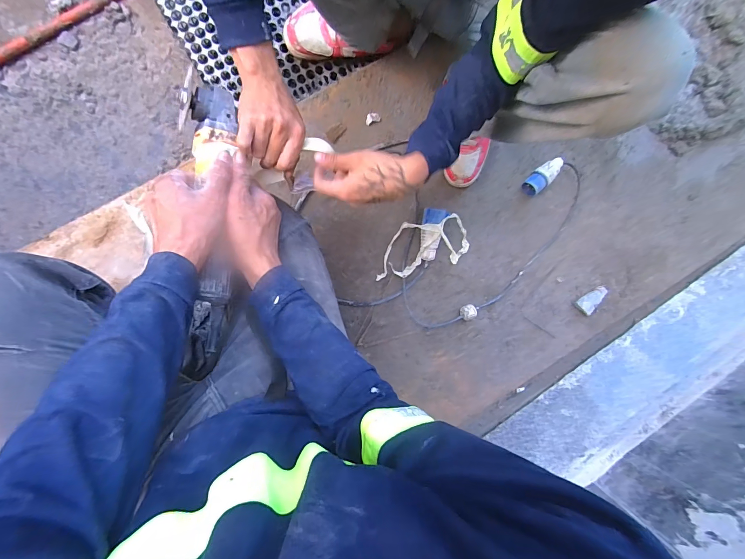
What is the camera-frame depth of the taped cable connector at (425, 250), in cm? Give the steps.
Edges: (376, 275), (468, 249)
Real span across the line of sight ~ 22.5 cm
Apparent span = sqrt((468 - 376)**2 + (275 - 249)**2) = 96 px
Focal length ~ 330 px
Distance from the camera = focal length * real span / apparent span = 330 * 22.5 / 96 = 77.3 cm
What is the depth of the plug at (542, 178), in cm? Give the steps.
Edges: (561, 158), (526, 193)
Real span across the line of sight ~ 12.6 cm
Apparent span = sqrt((561 - 526)**2 + (193 - 158)**2) = 49 px
Distance from the camera = focal length * real span / apparent span = 330 * 12.6 / 49 = 84.9 cm
